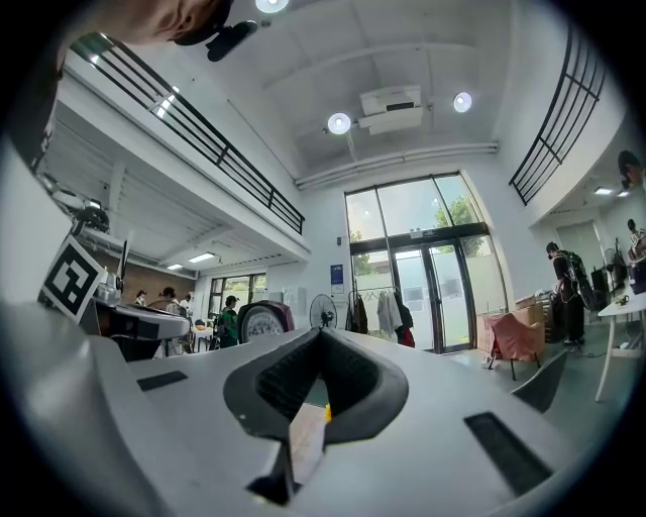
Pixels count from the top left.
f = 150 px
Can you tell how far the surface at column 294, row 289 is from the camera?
about 3.38 m
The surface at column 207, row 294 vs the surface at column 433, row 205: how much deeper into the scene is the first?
about 1.96 m
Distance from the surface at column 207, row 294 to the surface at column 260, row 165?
about 5.33 m
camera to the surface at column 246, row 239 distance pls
about 3.15 m
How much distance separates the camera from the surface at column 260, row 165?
about 2.97 m
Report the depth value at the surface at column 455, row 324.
about 2.34 m
